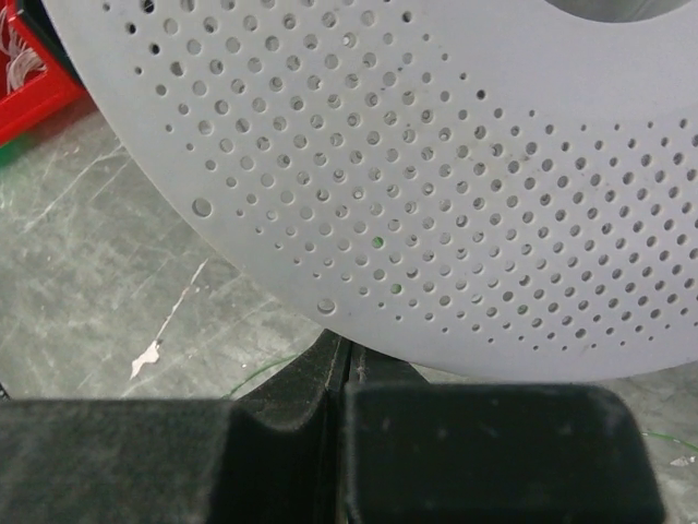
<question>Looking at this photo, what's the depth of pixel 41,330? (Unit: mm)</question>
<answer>Seen from the camera, pixel 41,330 lies at a depth of 435 millimetres.</answer>
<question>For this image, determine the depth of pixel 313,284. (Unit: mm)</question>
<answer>Seen from the camera, pixel 313,284 lies at a depth of 95 millimetres.</answer>
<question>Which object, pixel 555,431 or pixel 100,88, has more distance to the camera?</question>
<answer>As for pixel 555,431 and pixel 100,88, the farther away is pixel 100,88.</answer>
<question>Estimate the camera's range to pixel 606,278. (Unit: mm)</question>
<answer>The camera is separated from pixel 606,278 by 92 millimetres.</answer>
